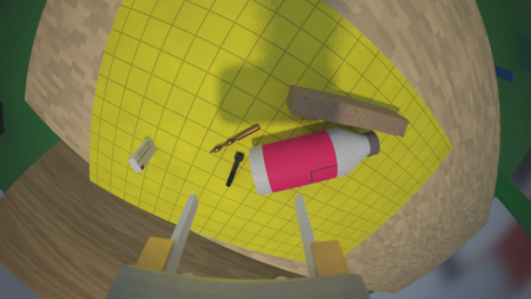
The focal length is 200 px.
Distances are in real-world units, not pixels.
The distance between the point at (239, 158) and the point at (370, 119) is 16 cm.
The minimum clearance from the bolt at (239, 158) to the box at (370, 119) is 8 cm.
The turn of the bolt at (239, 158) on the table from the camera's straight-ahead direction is 27°.
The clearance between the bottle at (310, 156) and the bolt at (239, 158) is 1 cm.
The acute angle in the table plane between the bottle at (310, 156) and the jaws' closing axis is 14°.
